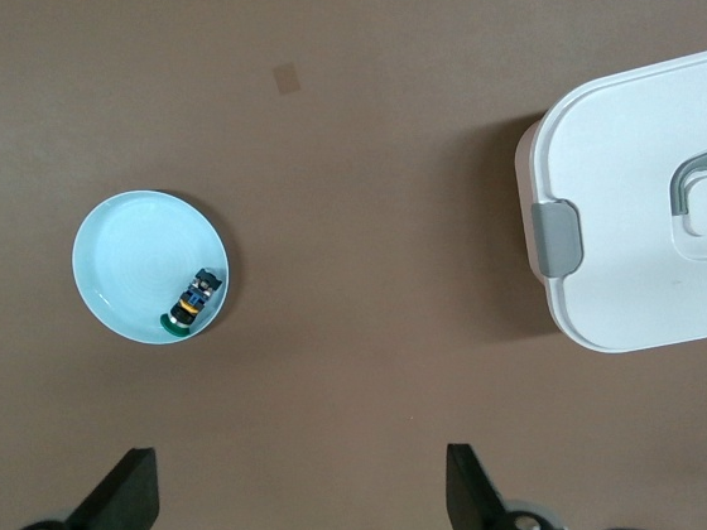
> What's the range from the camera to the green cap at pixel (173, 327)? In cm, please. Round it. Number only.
57
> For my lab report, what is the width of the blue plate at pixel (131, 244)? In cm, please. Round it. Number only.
19
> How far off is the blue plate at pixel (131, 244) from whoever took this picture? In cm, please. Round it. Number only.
58
